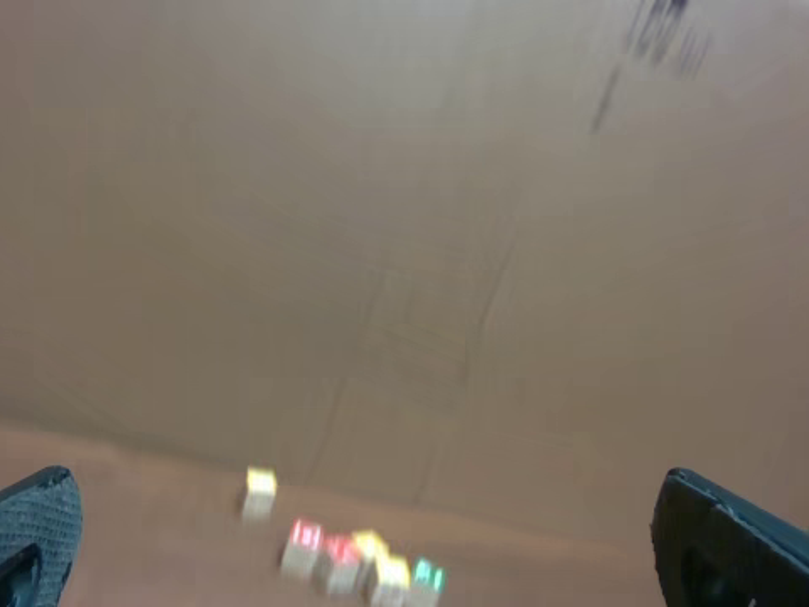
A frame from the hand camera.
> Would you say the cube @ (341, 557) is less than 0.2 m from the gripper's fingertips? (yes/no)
no
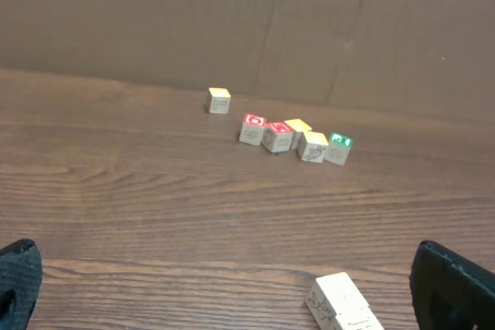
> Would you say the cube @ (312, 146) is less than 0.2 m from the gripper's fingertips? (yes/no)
no
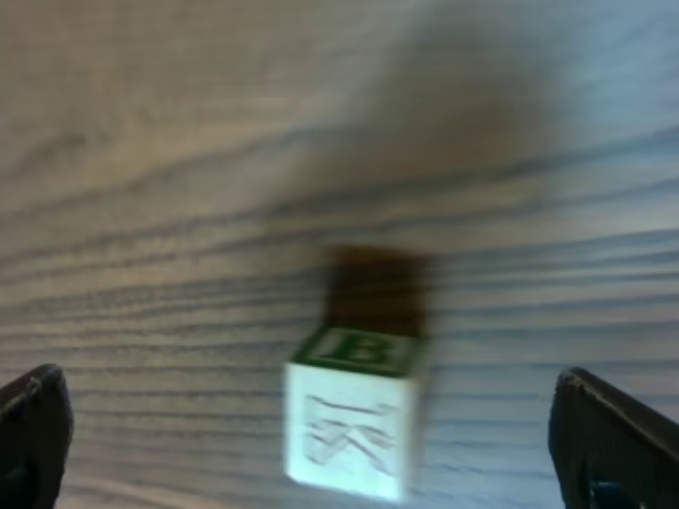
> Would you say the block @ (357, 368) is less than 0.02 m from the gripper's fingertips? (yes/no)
no
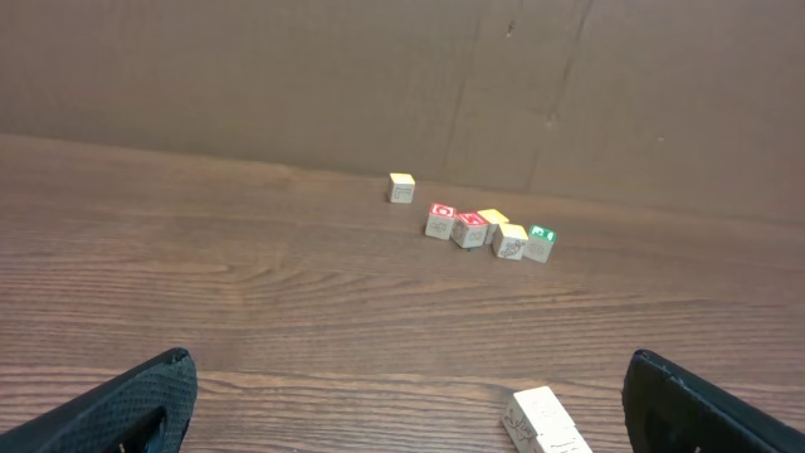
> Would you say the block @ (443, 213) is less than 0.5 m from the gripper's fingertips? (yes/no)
yes
